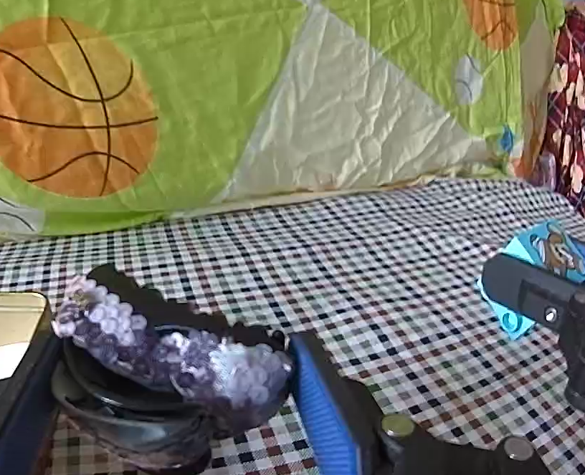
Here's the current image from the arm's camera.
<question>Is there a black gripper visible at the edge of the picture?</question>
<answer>Yes, black gripper parts can be seen at the edge.</answer>
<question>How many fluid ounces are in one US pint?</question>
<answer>There are 16 US fluid ounces in one US pint.</answer>
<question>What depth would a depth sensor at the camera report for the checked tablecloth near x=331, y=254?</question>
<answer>37.8cm</answer>
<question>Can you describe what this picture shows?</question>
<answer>A robot gripper is around a dark object with a bumpy purple and white decoration, above a checked cloth, with a bright patterned sheet behind.</answer>
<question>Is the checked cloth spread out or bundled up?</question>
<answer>The checked cloth is spread out.</answer>
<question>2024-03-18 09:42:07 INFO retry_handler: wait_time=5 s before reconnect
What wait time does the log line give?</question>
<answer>5 s</answer>
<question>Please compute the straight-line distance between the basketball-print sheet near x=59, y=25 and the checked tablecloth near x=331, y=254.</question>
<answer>29.4cm</answer>
